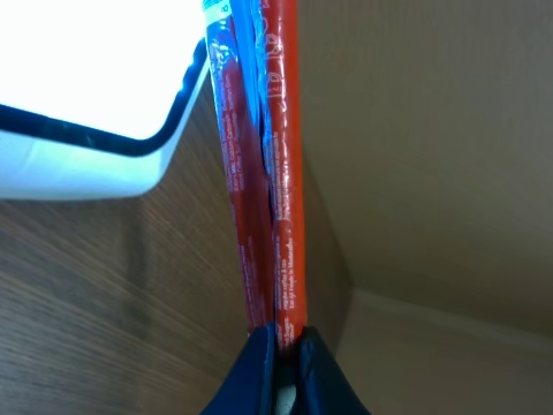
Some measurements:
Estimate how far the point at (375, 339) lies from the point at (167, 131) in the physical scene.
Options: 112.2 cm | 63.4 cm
63.4 cm
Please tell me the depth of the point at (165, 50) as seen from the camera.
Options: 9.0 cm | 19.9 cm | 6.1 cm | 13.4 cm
13.4 cm
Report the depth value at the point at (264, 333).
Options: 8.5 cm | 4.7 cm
8.5 cm
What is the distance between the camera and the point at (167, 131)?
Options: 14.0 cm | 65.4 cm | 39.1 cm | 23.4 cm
14.0 cm
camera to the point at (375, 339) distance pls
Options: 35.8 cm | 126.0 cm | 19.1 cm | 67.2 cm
67.2 cm
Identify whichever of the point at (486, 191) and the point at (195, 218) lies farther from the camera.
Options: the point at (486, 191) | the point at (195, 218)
the point at (486, 191)
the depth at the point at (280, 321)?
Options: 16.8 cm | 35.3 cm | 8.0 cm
8.0 cm
